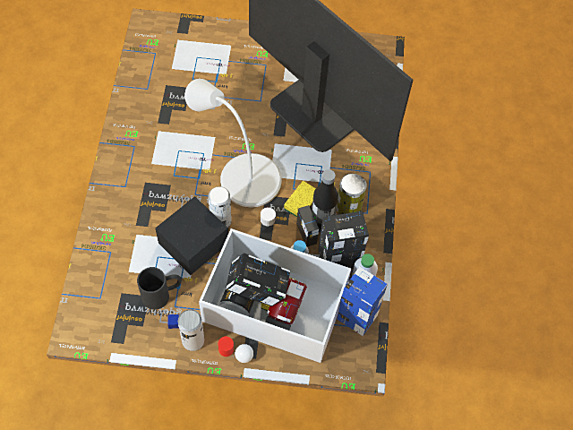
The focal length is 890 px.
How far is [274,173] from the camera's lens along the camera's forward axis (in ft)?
7.55

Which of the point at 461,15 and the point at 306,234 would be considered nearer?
the point at 306,234

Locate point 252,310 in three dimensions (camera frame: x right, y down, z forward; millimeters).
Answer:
(-83, 229, 2133)

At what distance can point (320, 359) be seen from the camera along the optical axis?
6.763 ft

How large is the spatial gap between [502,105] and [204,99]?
1585mm

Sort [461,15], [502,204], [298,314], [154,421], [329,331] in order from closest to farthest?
[329,331]
[298,314]
[154,421]
[502,204]
[461,15]

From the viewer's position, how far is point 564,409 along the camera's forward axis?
9.160 ft

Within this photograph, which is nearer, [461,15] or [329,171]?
[329,171]

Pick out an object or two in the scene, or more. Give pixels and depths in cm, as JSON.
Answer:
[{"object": "jar", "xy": [287, 305], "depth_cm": 203.9}, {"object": "sponge", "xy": [300, 198], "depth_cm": 225.8}]

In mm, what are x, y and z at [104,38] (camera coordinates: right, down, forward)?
(-706, -682, 3436)

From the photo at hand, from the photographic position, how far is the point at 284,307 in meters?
2.04

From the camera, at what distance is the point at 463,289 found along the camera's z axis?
2978 millimetres

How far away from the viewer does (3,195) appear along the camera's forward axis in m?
3.09

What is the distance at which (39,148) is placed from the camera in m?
3.19

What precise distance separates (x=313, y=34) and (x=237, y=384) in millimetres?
1184

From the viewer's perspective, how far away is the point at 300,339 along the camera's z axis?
1.99 metres

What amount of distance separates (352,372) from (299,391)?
755 millimetres

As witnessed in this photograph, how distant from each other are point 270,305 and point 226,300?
10.5 cm
